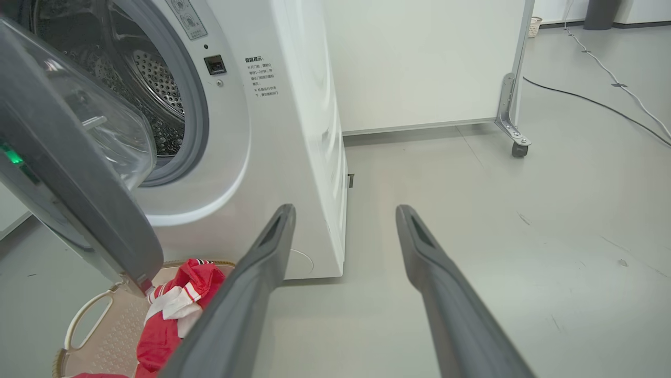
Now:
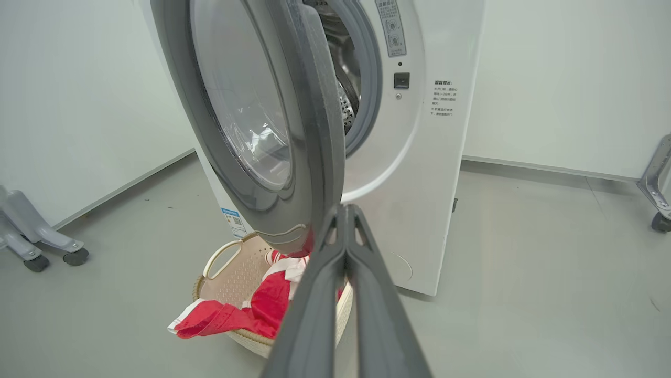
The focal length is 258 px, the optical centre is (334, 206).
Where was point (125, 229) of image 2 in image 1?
out of view
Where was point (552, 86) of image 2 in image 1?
[405, 50]
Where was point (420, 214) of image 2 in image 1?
[294, 203]
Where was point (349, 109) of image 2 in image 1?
[177, 108]
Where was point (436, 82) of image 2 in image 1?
[246, 59]
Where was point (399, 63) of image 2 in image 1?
[205, 45]
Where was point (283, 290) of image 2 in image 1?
[168, 331]
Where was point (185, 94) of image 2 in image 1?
out of view
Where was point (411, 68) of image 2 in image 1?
[219, 49]
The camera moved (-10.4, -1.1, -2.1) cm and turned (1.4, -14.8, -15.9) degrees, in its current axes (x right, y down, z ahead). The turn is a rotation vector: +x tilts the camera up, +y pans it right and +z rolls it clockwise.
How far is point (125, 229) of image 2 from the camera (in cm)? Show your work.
In image 1: out of view, so can't triangulate
Depth by eye ~ 90.7 cm
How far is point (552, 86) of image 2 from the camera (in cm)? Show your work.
In image 1: (405, 50)
Lens distortion: too large to triangulate
Depth by eye ~ 72.8 cm
